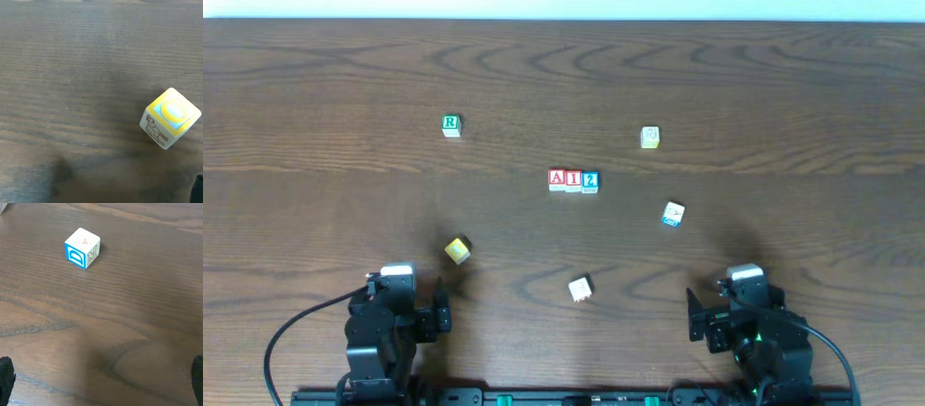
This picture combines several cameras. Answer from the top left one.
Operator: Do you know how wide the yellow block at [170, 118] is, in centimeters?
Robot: About 4.0 centimeters across.
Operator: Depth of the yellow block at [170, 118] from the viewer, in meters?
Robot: The depth is 0.163 meters.
